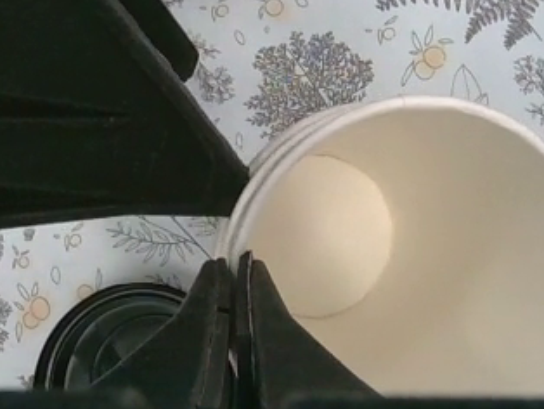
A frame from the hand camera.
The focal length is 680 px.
> What depth does the camera see the point at <383, 51> at?
32.9 centimeters.
> quick q: the point at <293, 246> under 9.8 centimeters from the cam?
No.
> distance camera the point at <276, 318>
10.8 centimeters.
> Estimate the distance between the camera and the point at <14, 191>.
14.5 centimeters.
